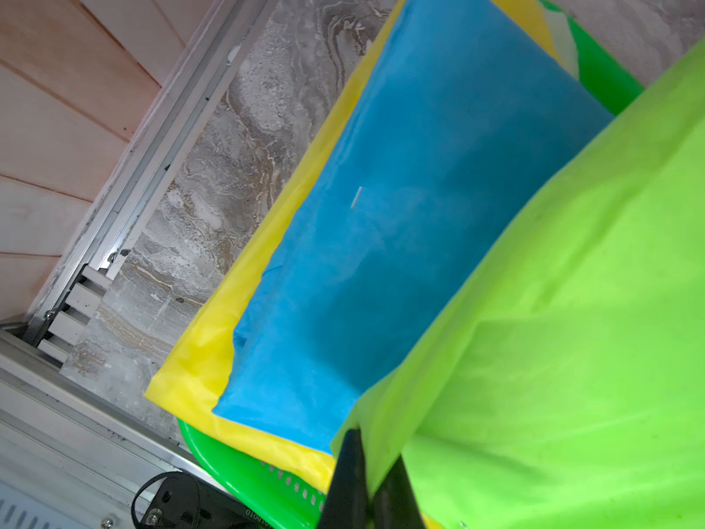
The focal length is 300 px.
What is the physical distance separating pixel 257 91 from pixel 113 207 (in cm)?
18.7

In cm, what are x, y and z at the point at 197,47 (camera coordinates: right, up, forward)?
(-16.6, 21.9, 33.4)

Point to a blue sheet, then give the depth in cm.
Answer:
(410, 219), 14.7 cm

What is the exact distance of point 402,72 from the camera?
0.463 feet

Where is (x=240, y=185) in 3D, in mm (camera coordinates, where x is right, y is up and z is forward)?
(-106, 70, 291)

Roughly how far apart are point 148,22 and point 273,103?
0.133 m

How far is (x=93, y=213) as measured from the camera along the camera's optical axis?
32.8 centimetres

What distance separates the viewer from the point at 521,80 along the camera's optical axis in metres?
0.143

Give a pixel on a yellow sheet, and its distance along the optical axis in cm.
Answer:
[200,365], 16.0 cm

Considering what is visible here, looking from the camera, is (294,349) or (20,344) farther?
(20,344)

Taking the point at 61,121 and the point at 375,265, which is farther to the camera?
the point at 61,121

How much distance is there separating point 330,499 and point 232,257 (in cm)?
25.5

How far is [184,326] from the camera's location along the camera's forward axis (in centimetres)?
28.6

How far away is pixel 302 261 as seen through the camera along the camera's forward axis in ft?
0.475

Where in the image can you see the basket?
(246, 476)

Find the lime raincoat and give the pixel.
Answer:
[616,320]

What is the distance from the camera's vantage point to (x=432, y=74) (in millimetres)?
142

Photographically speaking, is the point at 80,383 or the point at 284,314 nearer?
the point at 284,314

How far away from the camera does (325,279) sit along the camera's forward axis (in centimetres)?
14.6

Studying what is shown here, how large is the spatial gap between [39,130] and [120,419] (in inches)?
9.59

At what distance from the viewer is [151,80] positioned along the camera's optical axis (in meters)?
0.323
